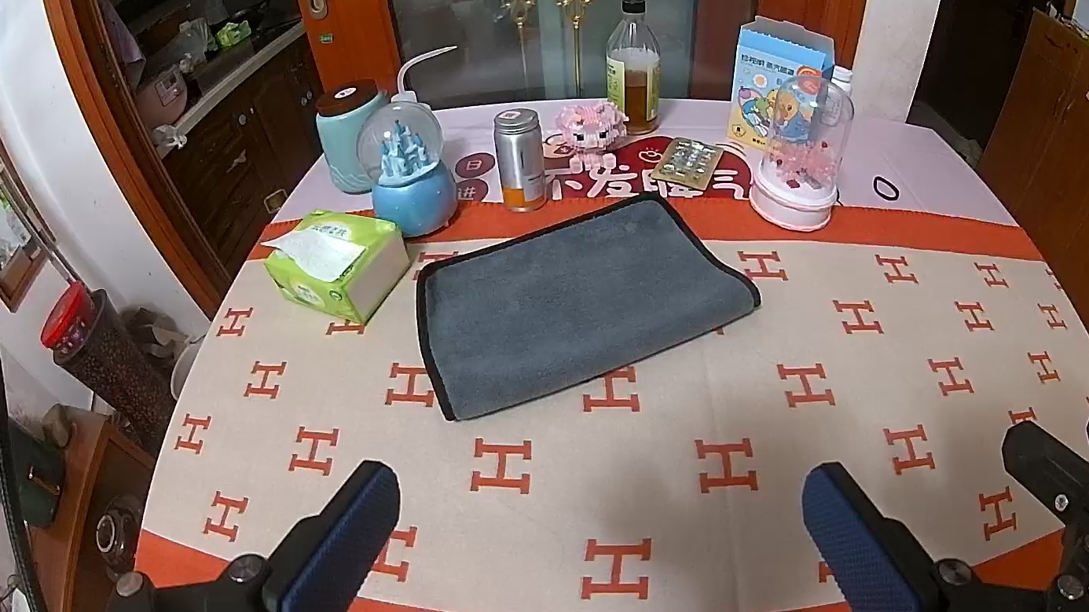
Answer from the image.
From the camera's view, relative to the green tissue pack, the grey towel located at (576, 301) is on the right.
In image terms, the vertical direction the grey towel located at (576, 301) must move to reach the domed pink toy is up.
Which way the green tissue pack moves to reach the bottle, left or right in the image: right.
Horizontal move in the image needed to bring the grey towel located at (576, 301) to the domed pink toy: right.
